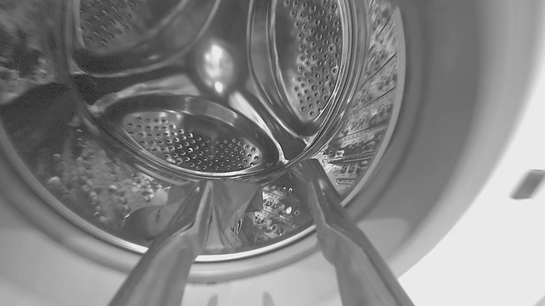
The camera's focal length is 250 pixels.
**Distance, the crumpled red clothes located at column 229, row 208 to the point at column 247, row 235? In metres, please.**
0.05

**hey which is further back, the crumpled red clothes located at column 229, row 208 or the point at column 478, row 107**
crumpled red clothes located at column 229, row 208

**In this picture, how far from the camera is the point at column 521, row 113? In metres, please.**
0.13

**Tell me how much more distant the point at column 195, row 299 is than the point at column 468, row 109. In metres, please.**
0.10

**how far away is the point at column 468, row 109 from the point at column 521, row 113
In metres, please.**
0.03

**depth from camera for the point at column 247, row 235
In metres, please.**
0.31

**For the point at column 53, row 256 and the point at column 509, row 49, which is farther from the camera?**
point at column 53, row 256

